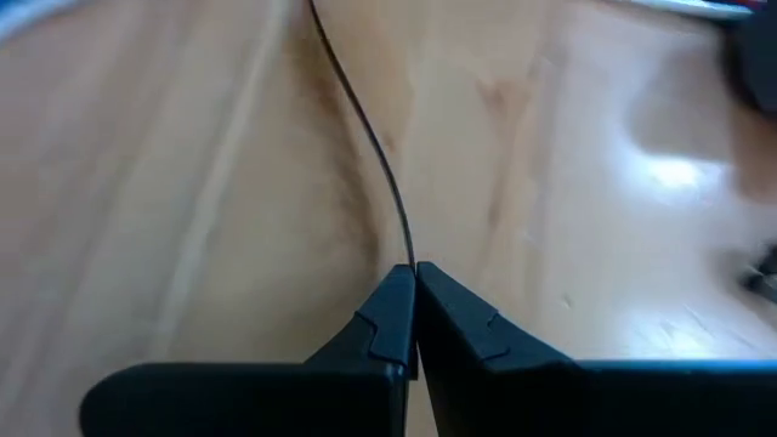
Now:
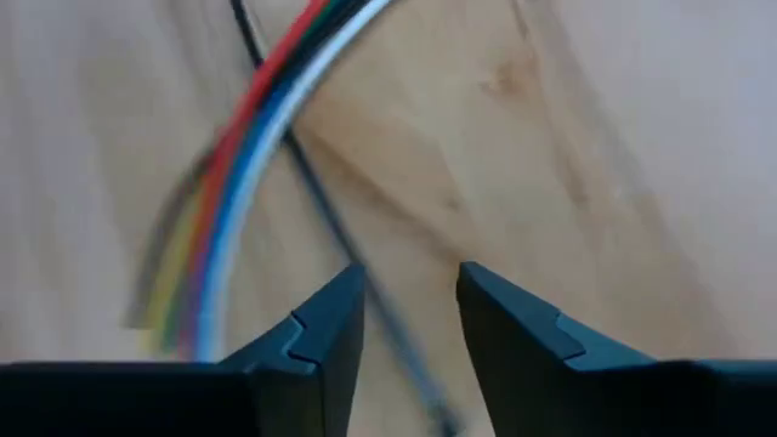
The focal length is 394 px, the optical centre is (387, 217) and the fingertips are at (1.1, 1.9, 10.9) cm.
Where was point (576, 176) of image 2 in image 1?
[500, 200]
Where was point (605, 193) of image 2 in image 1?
[512, 228]
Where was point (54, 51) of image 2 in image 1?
out of view
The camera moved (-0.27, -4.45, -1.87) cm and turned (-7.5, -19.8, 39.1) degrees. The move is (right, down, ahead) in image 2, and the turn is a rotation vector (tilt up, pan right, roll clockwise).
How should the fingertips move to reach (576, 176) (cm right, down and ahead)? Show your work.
Same point in image 1: (500, 200)
Lens distortion: small
Corrected for the turn = (500, 200) rotated by (7.5, 19.8, -39.1) degrees = (599, 12)
Disparity in y = 12 − 176 = -164 px
Pixels from centre = 12 − 217 = -205 px
Depth = (focal length × move down − pixels from centre × move ahead) ÷ disparity = (394 × (-4.45) − (-205) × (-1.87)) ÷ (-164) = (-1753.3 − 383.35) ÷ (-164) = -2136.65 ÷ (-164) = 13.0 cm
Right of the camera = (x − centre x) × depth ÷ focal length = (576 − 387) × 13.0 ÷ 394 = 6.2 cm
Down from the camera = (y − centre y) × depth ÷ focal length = (176 − 217) × 13.0 ÷ 394 = -1.4 cm
Offset = (right, down, depth) − fingertips = (6.2, -1.4, 13.0) − (1.1, 1.9, 10.9) = (5.1, -3.3, 2.1) cm
Between the fingers? no
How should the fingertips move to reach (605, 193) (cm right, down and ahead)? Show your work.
Same point in image 1: (512, 228)
Lens distortion: small
Corrected for the turn = (512, 228) rotated by (7.5, 19.8, -39.1) degrees = (634, 27)
Disparity in y = 27 − 193 = -166 px
Pixels from centre = 27 − 217 = -190 px
Depth = (focal length × move down − pixels from centre × move ahead) ÷ disparity = (394 × (-4.45) − (-190) × (-1.87)) ÷ (-166) = (-1753.3 − 355.3) ÷ (-166) = -2108.6 ÷ (-166) = 12.7 cm
Right of the camera = (x − centre x) × depth ÷ focal length = (605 − 387) × 12.7 ÷ 394 = 7.0 cm
Down from the camera = (y − centre y) × depth ÷ focal length = (193 − 217) × 12.7 ÷ 394 = -0.8 cm
Offset = (right, down, depth) − fingertips = (7.0, -0.8, 12.7) − (1.1, 1.9, 10.9) = (5.9, -2.7, 1.8) cm
Between the fingers? no
